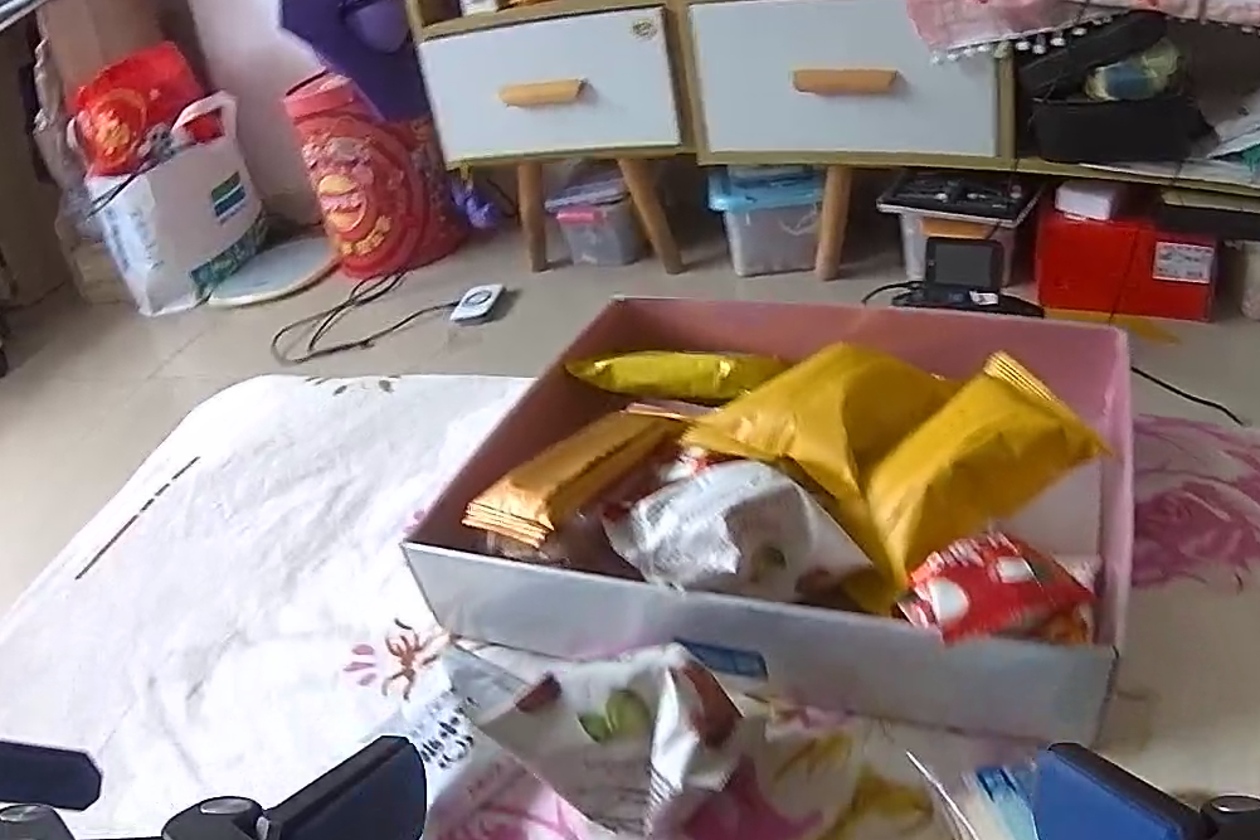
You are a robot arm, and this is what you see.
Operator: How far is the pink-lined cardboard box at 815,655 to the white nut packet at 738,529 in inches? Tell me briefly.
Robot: Just about 1.9 inches.
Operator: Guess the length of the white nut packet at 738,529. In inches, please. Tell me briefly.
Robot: Somewhere around 3.3 inches.
